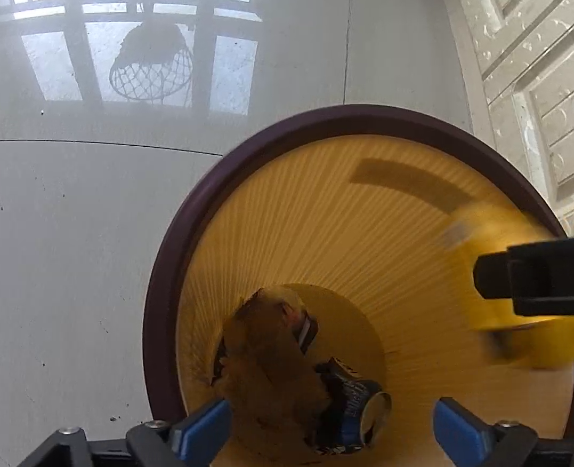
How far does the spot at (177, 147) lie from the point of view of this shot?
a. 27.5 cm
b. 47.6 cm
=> b
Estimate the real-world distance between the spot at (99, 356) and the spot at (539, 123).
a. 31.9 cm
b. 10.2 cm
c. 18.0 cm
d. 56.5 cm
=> d
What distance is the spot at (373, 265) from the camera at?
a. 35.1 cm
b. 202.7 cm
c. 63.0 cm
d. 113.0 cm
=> a
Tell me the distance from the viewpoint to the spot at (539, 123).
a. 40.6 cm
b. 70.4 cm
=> a
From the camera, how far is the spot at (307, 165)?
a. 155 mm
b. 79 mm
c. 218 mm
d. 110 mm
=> c
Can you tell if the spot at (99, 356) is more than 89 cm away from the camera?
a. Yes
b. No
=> b
